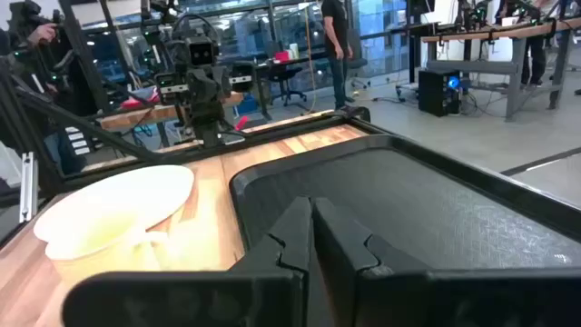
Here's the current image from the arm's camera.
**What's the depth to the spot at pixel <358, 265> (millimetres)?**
60

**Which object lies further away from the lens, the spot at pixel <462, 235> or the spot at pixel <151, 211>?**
spot at pixel <151, 211>

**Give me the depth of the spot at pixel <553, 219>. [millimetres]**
334

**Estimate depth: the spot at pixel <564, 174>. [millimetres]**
1866

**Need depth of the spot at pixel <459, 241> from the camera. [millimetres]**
329

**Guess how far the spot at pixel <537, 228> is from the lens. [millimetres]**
329

